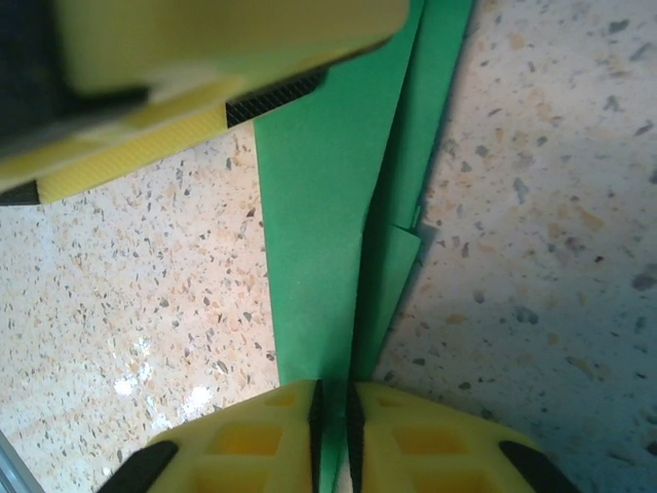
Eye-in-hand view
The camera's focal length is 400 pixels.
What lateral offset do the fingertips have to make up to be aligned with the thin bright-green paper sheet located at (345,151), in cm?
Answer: 0.2 centimeters to the right
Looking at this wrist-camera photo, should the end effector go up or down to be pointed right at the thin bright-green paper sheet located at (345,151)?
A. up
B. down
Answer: A
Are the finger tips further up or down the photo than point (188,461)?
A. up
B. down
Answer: A
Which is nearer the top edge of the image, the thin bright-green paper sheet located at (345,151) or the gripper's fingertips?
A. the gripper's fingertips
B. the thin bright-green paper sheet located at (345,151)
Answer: B
